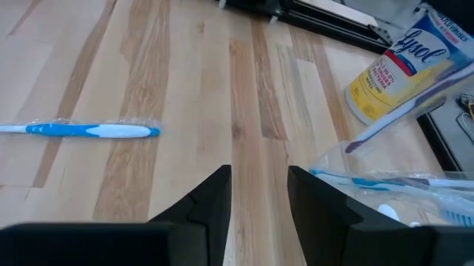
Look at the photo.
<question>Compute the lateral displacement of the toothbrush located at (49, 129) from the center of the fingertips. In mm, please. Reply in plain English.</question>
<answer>Taken left-right from the claw, the toothbrush located at (49, 129) is located 190 millimetres to the left.</answer>
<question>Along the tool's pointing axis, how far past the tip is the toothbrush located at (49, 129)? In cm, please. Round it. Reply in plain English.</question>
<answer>Moving straight along its axis, the tool tip reaches the level of the toothbrush located at (49, 129) after 12 centimetres.</answer>
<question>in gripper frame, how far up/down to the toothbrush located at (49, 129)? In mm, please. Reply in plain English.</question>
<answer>The gripper's vertical error to the toothbrush located at (49, 129), expressed in its own frame, is 21 millimetres down.</answer>
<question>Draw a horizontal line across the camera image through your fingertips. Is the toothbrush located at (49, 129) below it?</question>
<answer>No.</answer>
